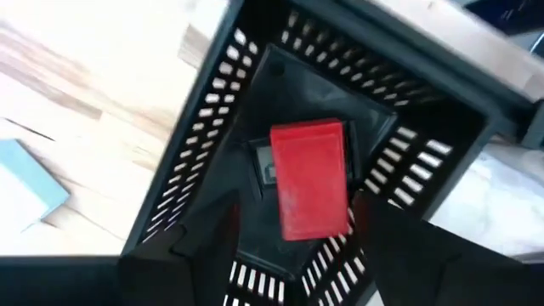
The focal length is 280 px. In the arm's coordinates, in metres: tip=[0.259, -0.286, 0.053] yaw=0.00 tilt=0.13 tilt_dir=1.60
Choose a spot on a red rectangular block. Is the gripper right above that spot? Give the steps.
Red rectangular block: at (307, 141)
Spot straight below the gripper: (293, 177)
Offset right in the picture: about 0.006 m
Offset up in the picture: about 0.019 m
Picture right, in the arm's axes = (cos(yaw), sin(yaw)) = (cos(0.00), sin(0.00)) = (1.000, 0.000)
Picture up, in the arm's axes = (-sin(yaw), cos(yaw)) = (0.000, 1.000)
Move = offset right * picture right + offset up * picture up = 0.006 * (1.000, 0.000) + 0.019 * (0.000, 1.000) = (0.006, 0.019) m
Goal = tip + move = (0.259, -0.286) + (0.006, 0.019) = (0.265, -0.267) m
Length of the move = sqrt(0.006^2 + 0.019^2) = 0.01992 m
Lined up (within 0.02 m)? 0.01992 < 0.02, so yes
